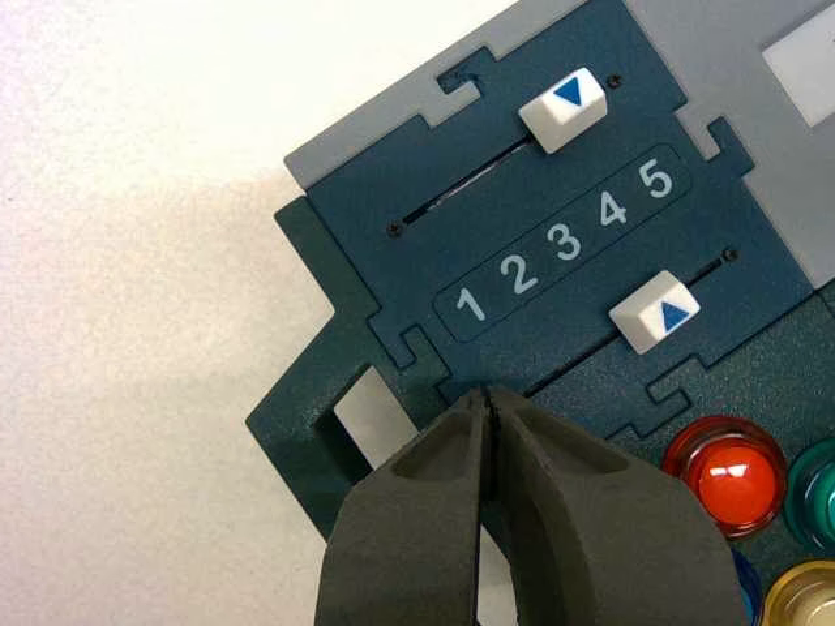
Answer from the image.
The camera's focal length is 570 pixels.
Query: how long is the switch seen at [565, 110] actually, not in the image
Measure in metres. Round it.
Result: 0.02
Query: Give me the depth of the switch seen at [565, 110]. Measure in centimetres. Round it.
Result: 13
